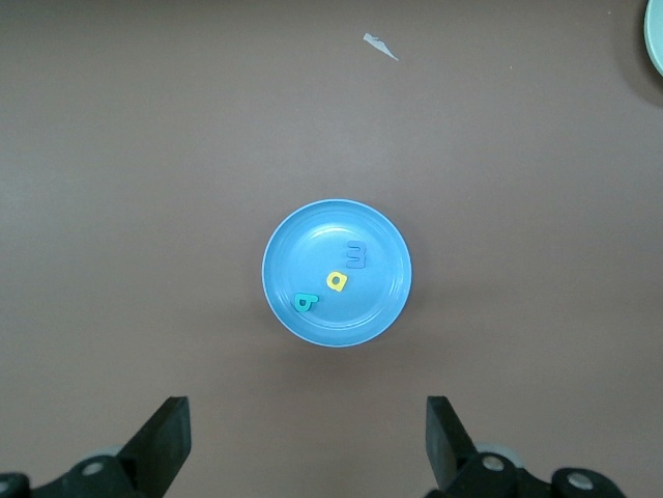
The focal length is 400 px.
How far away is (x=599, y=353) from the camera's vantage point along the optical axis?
552 mm

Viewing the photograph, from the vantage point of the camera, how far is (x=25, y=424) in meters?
0.593

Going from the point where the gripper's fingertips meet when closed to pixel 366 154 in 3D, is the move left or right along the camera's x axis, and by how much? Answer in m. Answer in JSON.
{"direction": "right", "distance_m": 0.052}

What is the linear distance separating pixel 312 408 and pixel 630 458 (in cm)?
45.7

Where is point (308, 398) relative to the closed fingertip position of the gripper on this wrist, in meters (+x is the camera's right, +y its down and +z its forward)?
(-0.028, 0.145, 0.409)

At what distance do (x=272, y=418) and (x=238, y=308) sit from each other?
16.8 centimetres

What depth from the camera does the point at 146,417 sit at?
23.04 inches

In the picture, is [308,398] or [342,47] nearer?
[342,47]

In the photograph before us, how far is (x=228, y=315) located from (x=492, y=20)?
1.723ft

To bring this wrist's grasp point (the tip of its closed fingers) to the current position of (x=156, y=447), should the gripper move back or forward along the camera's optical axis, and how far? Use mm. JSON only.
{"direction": "back", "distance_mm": 42}

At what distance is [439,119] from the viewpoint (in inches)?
20.71

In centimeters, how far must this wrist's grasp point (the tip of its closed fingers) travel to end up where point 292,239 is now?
38.9

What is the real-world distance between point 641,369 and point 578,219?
23.1 centimetres

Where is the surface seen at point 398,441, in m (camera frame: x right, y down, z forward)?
(0.091, 0.270, 0.575)

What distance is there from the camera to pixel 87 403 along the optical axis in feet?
1.921

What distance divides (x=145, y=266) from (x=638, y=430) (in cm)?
73.1

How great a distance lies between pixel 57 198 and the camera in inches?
21.82

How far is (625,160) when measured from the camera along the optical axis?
1.717 feet

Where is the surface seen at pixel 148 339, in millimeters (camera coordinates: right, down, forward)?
(-266, 123, 572)

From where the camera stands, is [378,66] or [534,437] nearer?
[378,66]

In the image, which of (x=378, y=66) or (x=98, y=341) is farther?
(x=98, y=341)

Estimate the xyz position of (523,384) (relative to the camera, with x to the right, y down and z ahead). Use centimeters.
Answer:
(26.5, 18.3, 56.0)

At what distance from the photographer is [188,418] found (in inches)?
5.98

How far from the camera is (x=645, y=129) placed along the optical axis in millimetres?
518

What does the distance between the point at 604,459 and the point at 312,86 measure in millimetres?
660
